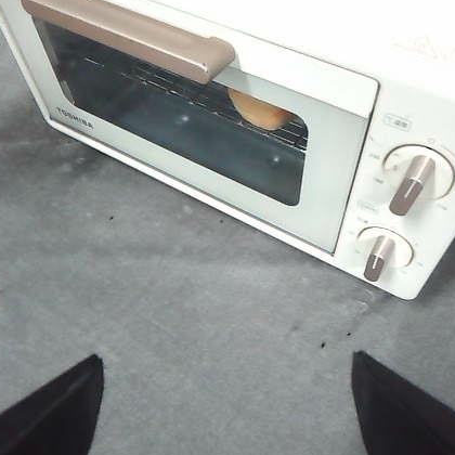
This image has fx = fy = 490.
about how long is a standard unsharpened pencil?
about 19 cm
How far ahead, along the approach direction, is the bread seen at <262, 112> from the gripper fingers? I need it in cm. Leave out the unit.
24.2
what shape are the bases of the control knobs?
round
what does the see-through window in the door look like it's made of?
it looks like it's made of glass.
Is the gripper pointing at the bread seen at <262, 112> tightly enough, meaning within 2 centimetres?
No
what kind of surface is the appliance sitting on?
a plain grey surface
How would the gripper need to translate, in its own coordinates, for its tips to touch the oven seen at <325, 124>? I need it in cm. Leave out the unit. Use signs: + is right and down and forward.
5.5, -4.0, 17.6
